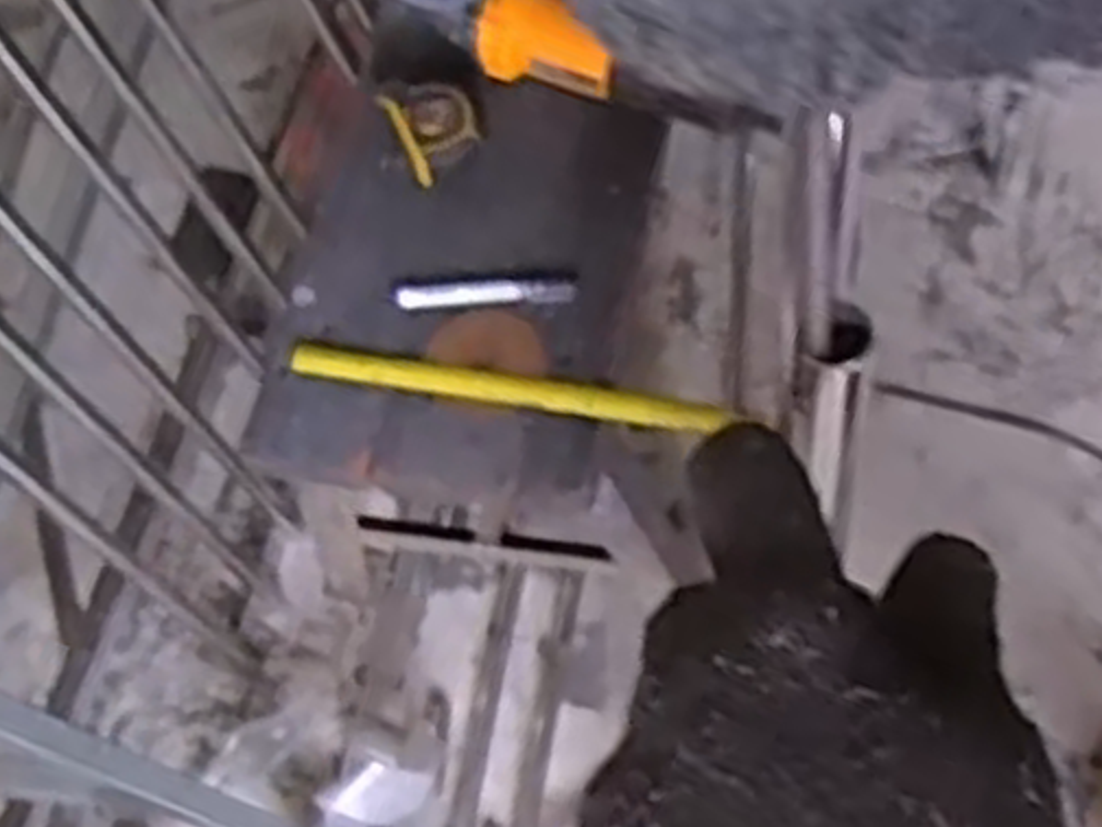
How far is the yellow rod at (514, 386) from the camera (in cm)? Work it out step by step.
Edge pixels: (288, 358), (735, 423)
Real size: about 31.1 cm
Apparent size = sqrt((735 - 288)^2 + (423 - 358)^2) = 452 px
Focal length: about 1590 px
Depth = focal length * real size / apparent size = 1590 * 31.1 / 452 = 109.4 cm
